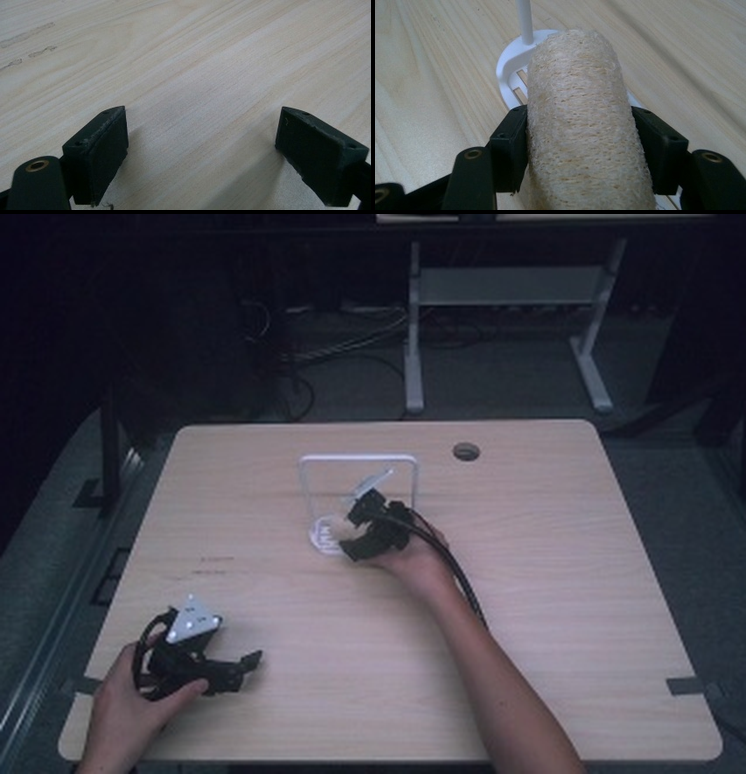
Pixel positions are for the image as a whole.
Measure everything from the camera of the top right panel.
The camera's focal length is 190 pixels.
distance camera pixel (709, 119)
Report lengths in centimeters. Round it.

approximately 13 cm

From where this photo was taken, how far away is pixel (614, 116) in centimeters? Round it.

approximately 6 cm

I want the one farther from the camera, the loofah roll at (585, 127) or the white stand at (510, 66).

the white stand

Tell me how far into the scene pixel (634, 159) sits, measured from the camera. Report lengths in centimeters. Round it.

approximately 6 cm

